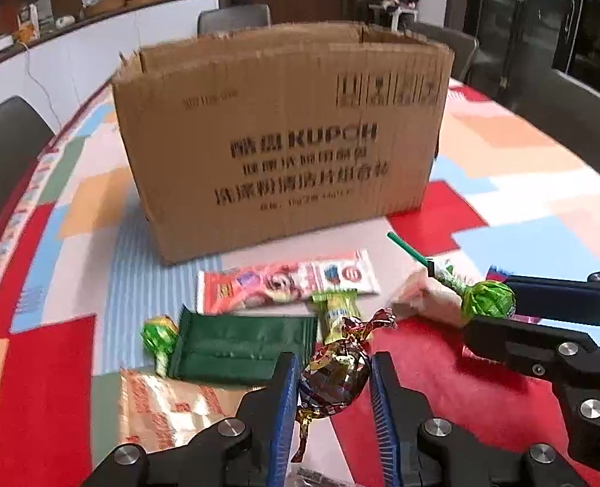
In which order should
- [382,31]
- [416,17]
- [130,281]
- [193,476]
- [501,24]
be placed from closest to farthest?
[193,476]
[130,281]
[382,31]
[501,24]
[416,17]

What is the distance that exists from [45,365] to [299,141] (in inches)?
9.70

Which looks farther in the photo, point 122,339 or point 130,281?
point 130,281

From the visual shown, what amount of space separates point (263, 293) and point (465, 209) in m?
0.214

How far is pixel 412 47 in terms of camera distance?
0.201 m

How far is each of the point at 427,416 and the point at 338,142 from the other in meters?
0.194

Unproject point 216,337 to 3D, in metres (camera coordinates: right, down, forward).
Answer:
(-0.053, 0.057, 0.207)

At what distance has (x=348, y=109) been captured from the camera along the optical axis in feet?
0.723

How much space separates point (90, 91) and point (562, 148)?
2177 millimetres

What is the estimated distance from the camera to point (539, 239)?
0.921ft

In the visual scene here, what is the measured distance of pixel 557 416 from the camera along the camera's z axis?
0.510 ft

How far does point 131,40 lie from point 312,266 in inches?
78.52

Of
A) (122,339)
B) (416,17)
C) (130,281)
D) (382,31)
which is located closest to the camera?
(122,339)

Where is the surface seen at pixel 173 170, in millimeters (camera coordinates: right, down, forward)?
(-82, -48, 212)

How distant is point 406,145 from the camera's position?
0.254m

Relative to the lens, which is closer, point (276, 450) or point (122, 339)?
point (276, 450)

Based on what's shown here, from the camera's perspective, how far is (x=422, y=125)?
24.4 cm

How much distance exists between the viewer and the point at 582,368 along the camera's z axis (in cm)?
7.5

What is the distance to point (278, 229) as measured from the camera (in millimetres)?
275

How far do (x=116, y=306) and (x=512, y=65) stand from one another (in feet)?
6.330

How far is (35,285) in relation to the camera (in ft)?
0.849

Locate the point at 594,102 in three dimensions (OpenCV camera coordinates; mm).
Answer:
(570, -304, 472)

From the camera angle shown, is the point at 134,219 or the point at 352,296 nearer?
the point at 352,296
